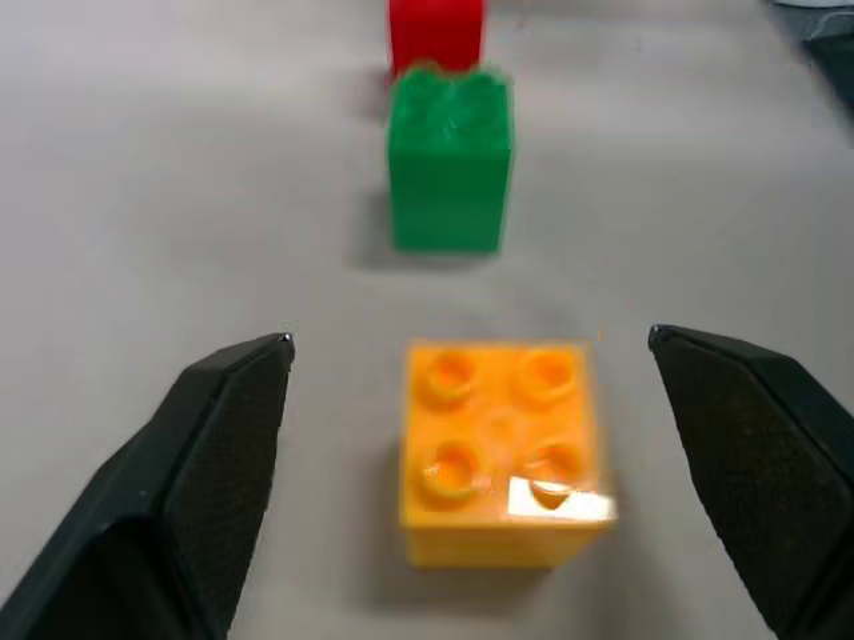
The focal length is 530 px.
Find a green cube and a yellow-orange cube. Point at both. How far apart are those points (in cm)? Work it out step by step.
Green cube: at (450, 160), depth ≈ 12.8 cm
Yellow-orange cube: at (501, 455), depth ≈ 8.6 cm
Offset in the image plane ≈ 6.1 cm
Depth offset = 12.8 - 8.6 = 4.2 cm
Straight-line distance = √(offset in the image plane² + depth offset²) = √(6.1² + 4.2²) = 7.4 cm
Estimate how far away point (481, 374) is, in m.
0.093
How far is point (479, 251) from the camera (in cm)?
14.9
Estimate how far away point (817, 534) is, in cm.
6.0
